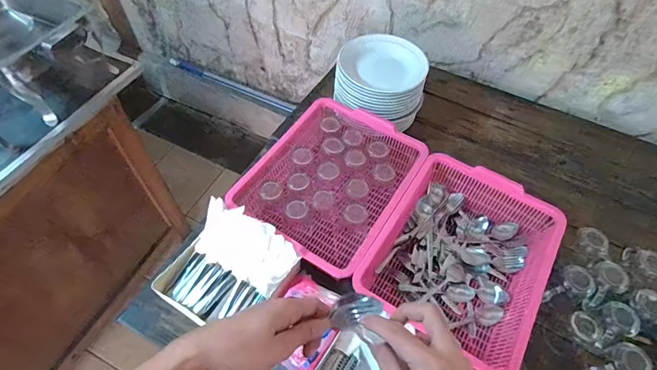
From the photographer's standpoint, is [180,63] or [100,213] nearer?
[100,213]

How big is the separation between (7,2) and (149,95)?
1114 mm

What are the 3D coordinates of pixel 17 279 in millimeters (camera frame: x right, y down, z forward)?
(-791, 240, 971)

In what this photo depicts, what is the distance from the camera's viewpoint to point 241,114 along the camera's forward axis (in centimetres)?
196.9

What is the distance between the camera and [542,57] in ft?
3.53

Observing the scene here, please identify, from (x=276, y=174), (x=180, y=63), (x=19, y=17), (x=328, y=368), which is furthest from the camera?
(x=180, y=63)

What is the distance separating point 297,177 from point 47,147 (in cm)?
58.1

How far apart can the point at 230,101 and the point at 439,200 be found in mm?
1377

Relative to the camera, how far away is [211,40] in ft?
5.74

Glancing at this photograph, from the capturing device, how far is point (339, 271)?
718mm

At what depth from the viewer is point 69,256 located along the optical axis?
43.14 inches

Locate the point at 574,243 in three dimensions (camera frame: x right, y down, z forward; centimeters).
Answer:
(52.1, 12.4, 80.8)

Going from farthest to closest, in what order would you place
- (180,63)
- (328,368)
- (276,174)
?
(180,63) > (276,174) > (328,368)

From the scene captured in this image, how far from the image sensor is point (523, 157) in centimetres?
102.7

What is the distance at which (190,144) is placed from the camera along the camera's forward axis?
196.3cm

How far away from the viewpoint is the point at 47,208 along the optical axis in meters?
0.96

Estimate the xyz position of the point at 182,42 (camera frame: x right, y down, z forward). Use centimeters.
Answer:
(-69.7, -67.8, 181.5)

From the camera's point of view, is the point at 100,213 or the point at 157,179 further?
the point at 157,179

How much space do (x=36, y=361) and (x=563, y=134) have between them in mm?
1645

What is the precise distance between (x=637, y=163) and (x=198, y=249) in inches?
46.74

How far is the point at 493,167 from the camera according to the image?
1015mm

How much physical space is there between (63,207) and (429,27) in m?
1.17

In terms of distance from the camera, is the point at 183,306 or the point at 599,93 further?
the point at 599,93
